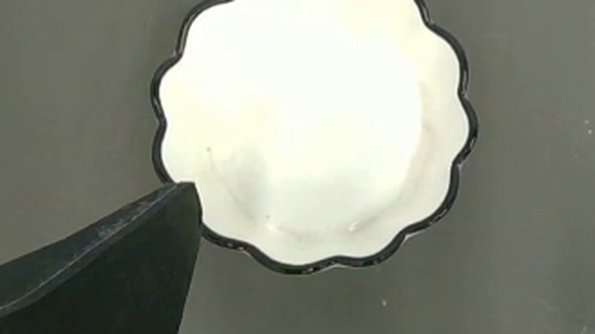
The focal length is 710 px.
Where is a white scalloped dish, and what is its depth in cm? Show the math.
Pixel: (315, 112)
Endpoints: (158, 136), (463, 95)
Span in the image = sqrt((463 - 158)**2 + (136 - 95)**2) = 308 px
Actual span ~ 13.4 cm
Distance from the camera = focal length * actual span / span in the image = 710 * 13.4 / 308 = 30.9 cm
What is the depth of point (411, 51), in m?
0.334
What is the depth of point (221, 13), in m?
0.319
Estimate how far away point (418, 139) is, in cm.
33.5
